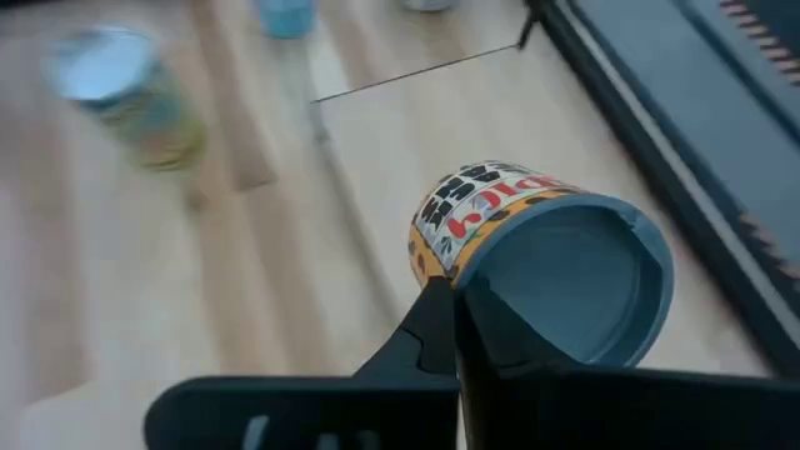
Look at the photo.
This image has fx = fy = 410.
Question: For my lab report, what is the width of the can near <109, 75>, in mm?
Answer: 60

